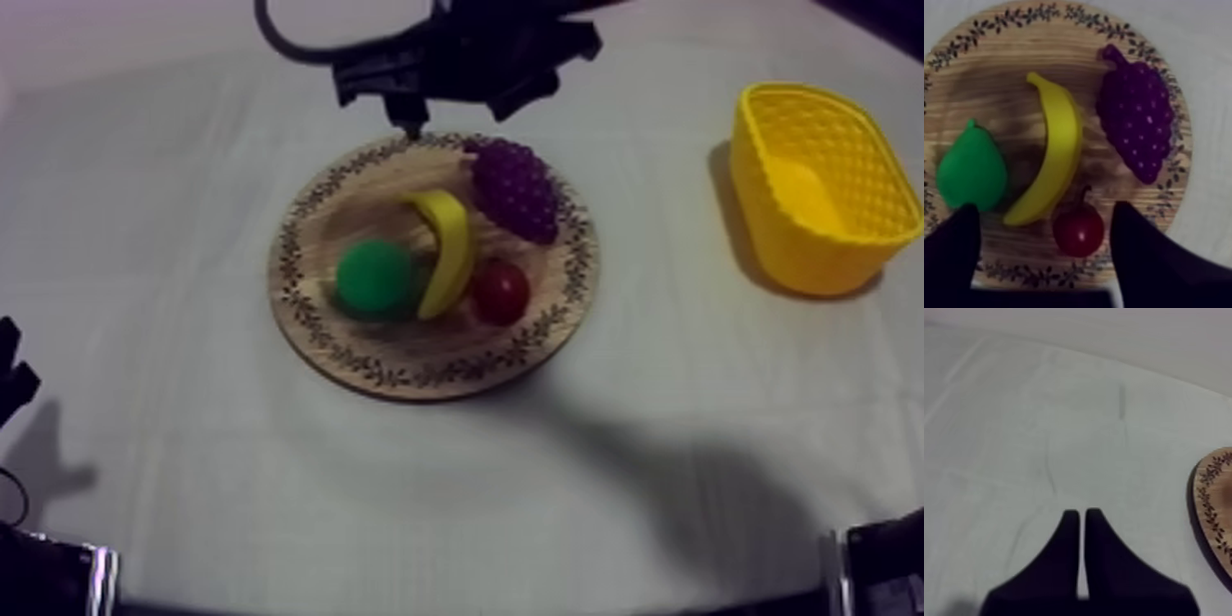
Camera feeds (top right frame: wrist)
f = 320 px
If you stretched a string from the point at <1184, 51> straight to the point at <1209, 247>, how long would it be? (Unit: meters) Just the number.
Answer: 0.219
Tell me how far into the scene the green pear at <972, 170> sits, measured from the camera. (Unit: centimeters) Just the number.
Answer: 26.4
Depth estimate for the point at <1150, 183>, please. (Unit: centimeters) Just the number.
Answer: 30.0
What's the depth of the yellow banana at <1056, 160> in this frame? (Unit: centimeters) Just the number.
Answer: 28.1
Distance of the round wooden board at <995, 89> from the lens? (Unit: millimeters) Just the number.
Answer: 309
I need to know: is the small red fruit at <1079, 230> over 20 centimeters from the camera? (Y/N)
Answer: Y
